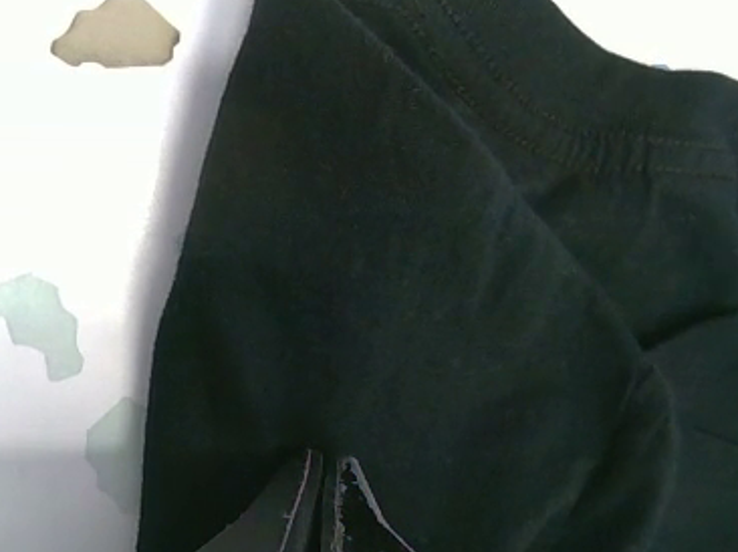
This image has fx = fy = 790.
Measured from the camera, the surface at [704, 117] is 7.8 in away.
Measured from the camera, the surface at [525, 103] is 6.6 in away.
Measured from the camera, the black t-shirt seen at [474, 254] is 6.1 in away.
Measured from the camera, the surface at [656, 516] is 7.8 in away.
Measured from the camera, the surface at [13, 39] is 4.5 in away.
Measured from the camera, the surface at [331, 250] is 5.5 in away.
